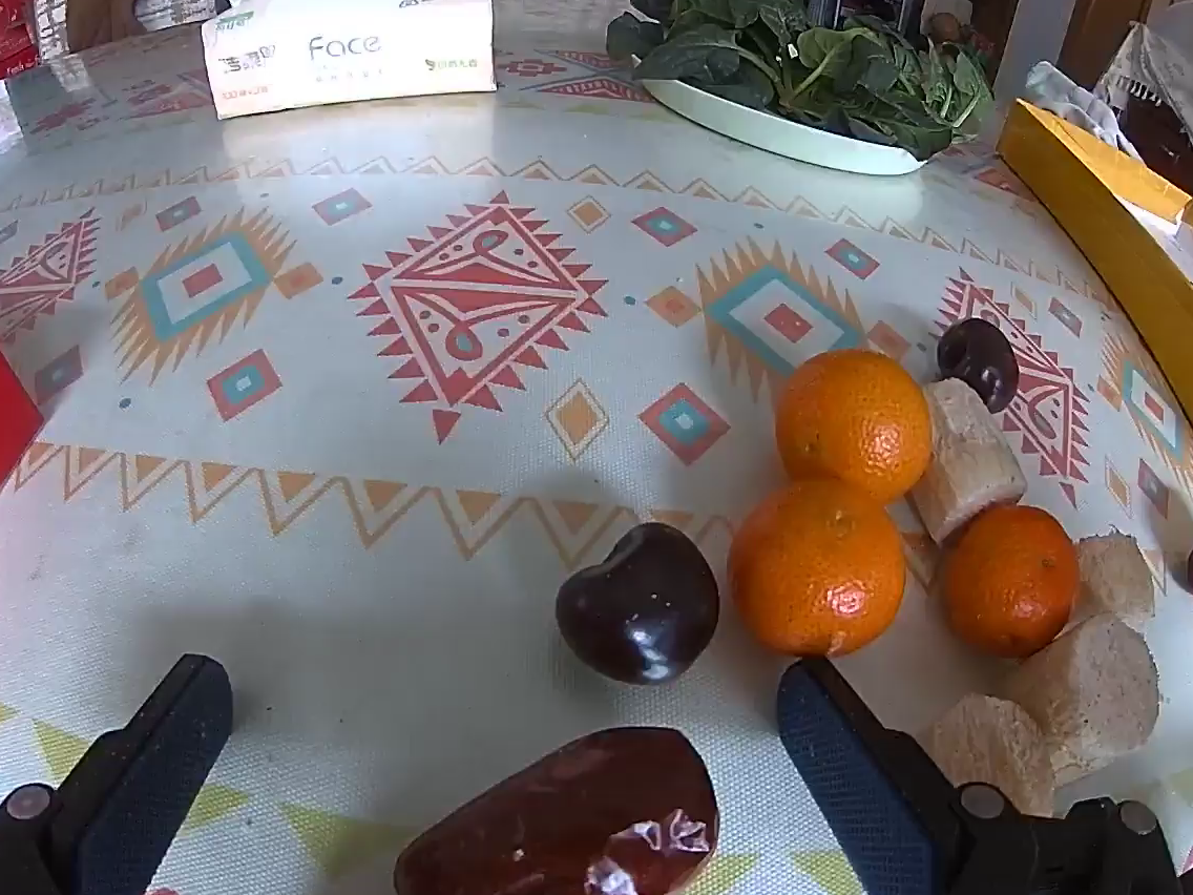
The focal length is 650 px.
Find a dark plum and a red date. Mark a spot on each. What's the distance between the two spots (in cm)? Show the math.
Dark plum: pixel (641, 606), depth ≈ 10.0 cm
Red date: pixel (562, 837), depth ≈ 7.4 cm
Offset across the image ≈ 2.9 cm
Depth offset = 10.0 − 7.4 = 2.6 cm
Distance = √(offset across the image² + depth offset²) = √(2.9² + 2.6²) = 3.9 cm
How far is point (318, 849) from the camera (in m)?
0.096
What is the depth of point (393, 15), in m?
0.233
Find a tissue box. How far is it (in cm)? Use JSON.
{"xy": [350, 49], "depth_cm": 24.4}
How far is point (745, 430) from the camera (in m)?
0.151
